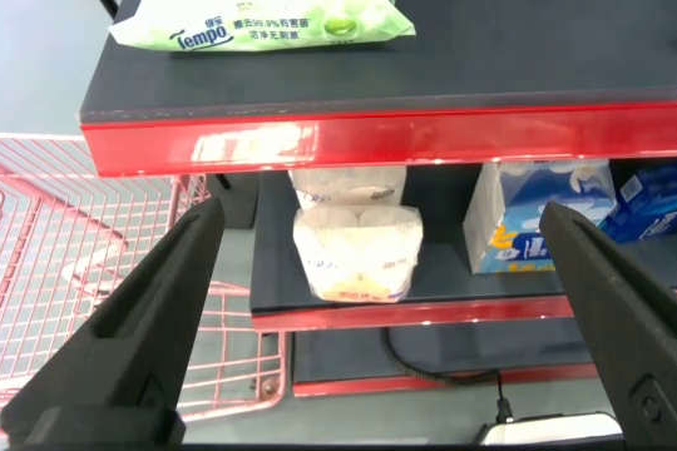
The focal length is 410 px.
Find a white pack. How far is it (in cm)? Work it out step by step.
Location: (359, 243)
Endpoints: (300, 253), (416, 253)
Span in the image = 416 − 300 = 116 px
Real span ≈ 14.7 cm
Depth = focal length × real span ÷ span in the image = 410 × 14.7 ÷ 116 = 52.0 cm
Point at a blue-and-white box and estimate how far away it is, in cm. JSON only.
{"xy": [518, 187], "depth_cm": 48.6}
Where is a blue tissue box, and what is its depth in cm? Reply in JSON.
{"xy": [671, 188], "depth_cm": 53.7}
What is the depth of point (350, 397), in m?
1.059
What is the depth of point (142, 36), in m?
0.276
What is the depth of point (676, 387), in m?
0.071
